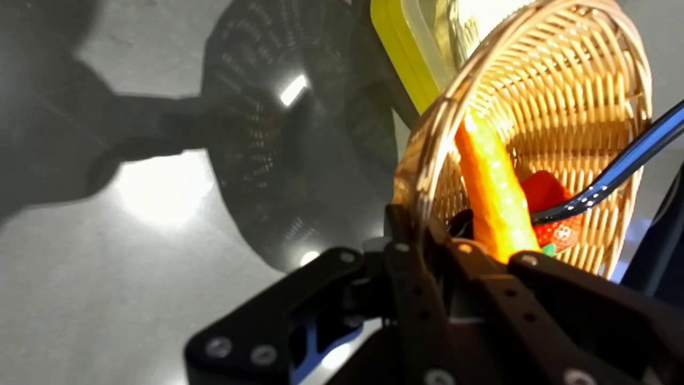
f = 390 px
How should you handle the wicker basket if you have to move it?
Grip it gently by the rim and keep it steady so the things inside don't fall out.

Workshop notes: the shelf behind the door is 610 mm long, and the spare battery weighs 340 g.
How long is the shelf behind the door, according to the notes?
610 mm

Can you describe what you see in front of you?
A woven wicker basket is tipped toward me, with a long orange item and a red item inside it. A black and blue bar reaches into the basket, and part of a yellow container sits next to it. The surface around them is grey and shiny, with bright reflections and dark shadows.

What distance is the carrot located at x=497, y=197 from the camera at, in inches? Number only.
6.3

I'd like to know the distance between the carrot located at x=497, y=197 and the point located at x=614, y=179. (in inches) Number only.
2.3

